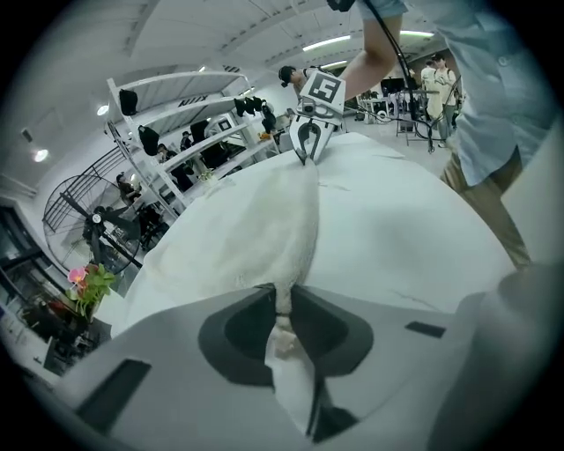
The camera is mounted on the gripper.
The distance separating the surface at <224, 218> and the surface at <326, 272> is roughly 22.2 centimetres.
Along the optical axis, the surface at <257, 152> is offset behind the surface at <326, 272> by 249.4 centimetres.
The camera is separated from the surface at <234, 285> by 13.8 centimetres.
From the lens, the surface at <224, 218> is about 26.0 centimetres away.
